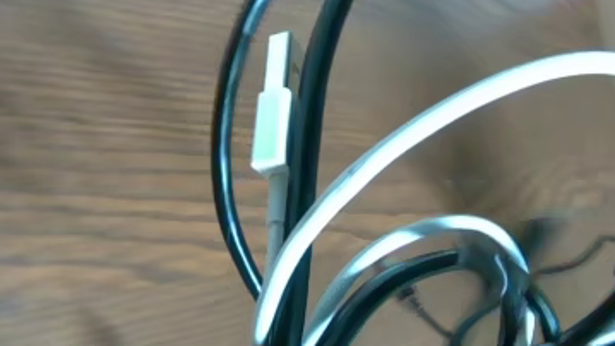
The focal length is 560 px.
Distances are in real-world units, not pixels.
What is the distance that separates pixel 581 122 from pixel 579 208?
0.13m

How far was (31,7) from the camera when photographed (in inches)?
11.28

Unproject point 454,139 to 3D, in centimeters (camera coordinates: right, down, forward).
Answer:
(13.8, -3.1, 54.1)

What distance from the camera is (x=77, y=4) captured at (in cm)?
30.6

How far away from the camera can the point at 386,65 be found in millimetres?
492

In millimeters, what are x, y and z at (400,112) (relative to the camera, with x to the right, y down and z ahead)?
(78, -51, 490)

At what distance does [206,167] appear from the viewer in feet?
1.10

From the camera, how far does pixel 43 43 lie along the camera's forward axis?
11.25 inches

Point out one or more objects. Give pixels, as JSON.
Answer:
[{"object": "white plug", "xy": [269, 108]}]

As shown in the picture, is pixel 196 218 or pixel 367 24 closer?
pixel 196 218

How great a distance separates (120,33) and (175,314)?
163mm

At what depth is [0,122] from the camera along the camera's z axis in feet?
0.86

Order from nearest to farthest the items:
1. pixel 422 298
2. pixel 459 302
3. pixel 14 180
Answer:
pixel 14 180
pixel 422 298
pixel 459 302

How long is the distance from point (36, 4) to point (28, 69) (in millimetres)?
38

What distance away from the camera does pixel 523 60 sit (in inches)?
27.21

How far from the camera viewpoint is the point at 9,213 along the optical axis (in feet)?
0.83

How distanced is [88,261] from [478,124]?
42.8 cm

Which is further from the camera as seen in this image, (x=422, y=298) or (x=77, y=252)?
(x=422, y=298)
